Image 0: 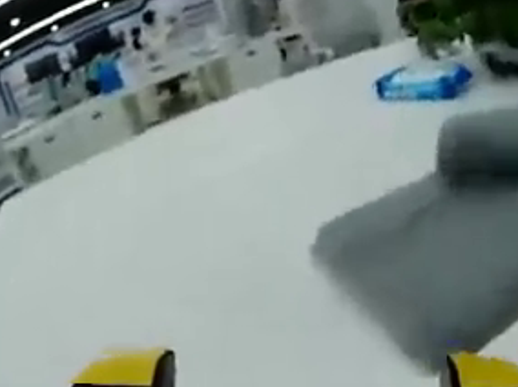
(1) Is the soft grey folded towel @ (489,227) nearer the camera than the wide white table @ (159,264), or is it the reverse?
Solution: The soft grey folded towel
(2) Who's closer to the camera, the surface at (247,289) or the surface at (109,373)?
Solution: The surface at (109,373)
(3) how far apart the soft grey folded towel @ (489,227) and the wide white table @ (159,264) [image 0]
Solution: 0.345 m
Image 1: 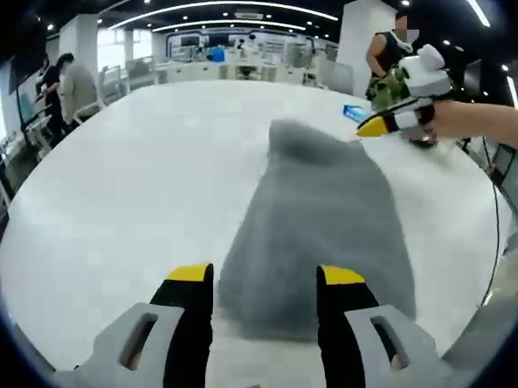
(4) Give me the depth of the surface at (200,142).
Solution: 0.307 m
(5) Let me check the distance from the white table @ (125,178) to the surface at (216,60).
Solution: 3.211 m
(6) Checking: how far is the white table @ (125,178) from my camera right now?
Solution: 0.221 m
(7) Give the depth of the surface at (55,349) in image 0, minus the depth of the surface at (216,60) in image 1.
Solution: -2.136 m
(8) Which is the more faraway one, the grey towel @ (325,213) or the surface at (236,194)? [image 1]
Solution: The surface at (236,194)
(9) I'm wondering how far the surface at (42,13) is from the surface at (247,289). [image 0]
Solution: 6.360 m
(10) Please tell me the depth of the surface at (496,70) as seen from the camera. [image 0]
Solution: 0.603 m
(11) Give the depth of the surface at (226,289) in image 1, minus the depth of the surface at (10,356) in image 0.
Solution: -0.218 m
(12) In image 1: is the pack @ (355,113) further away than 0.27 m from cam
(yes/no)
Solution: Yes
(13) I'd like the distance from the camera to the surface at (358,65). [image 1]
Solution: 2.358 m
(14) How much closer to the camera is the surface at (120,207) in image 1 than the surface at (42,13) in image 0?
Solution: 4.691 m
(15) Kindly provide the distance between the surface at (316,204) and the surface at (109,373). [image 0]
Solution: 0.362 m
